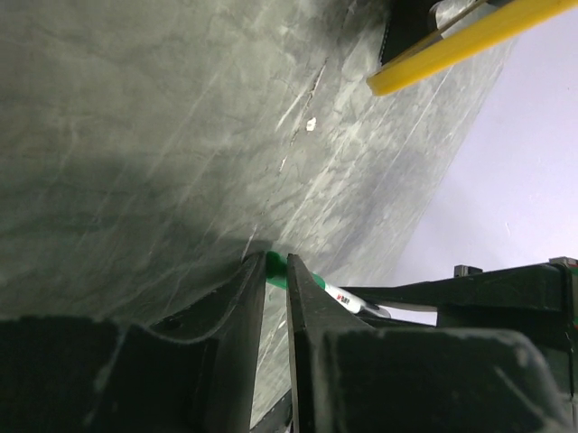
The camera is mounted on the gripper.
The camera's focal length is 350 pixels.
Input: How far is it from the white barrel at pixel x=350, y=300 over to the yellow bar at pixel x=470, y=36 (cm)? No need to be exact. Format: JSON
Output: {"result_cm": 16}
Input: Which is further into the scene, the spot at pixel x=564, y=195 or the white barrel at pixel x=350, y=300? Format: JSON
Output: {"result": "spot at pixel x=564, y=195"}
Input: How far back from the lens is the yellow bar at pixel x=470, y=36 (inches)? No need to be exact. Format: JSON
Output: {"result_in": 3}
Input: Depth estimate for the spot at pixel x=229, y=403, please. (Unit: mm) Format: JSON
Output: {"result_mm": 75}
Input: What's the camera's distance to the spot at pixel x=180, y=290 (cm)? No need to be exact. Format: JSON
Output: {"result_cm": 11}
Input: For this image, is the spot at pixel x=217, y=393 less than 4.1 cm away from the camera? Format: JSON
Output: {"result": false}
